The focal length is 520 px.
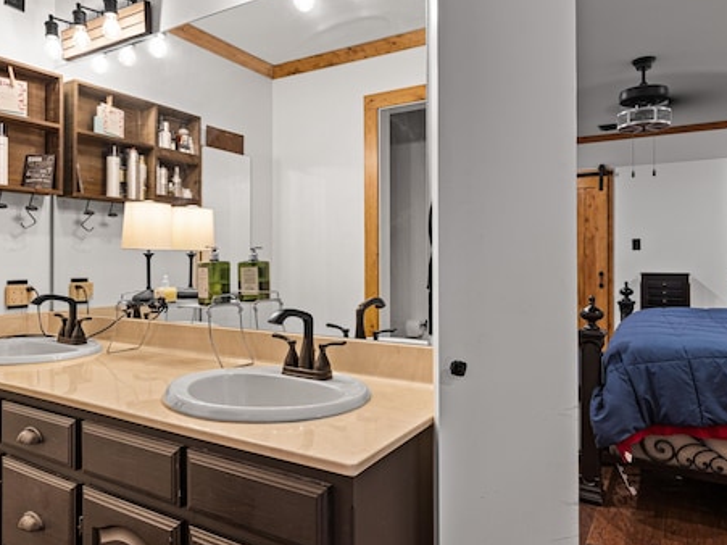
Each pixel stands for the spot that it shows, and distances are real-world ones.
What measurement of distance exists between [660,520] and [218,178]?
8.03 ft

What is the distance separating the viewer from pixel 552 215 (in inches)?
46.2

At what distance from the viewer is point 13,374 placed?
1.66 metres

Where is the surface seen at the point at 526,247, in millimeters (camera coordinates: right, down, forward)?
(368, -56, 1162)

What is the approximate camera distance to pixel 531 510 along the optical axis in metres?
1.18

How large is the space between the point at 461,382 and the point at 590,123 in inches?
188

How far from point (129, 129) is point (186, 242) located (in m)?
0.59

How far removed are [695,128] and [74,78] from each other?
5470mm

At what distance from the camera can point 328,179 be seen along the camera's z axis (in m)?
1.83

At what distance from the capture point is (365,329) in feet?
5.53

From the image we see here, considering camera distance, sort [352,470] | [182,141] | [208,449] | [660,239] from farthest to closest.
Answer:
1. [660,239]
2. [182,141]
3. [208,449]
4. [352,470]

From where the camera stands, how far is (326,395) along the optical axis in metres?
1.41

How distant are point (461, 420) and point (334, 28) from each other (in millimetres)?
1349

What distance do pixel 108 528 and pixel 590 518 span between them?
203cm

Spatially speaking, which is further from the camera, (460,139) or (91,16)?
(91,16)

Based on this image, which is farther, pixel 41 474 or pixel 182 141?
pixel 182 141

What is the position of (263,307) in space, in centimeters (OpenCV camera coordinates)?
(-36, 13, 188)

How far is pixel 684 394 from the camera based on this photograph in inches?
86.9

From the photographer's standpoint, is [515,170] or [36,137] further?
[36,137]

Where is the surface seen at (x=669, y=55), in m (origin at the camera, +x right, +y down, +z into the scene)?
(2.07, -1.46, 3.47)

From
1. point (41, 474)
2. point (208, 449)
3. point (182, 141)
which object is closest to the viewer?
point (208, 449)

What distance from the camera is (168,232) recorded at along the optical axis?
2160mm

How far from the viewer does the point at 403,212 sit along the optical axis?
5.35 feet
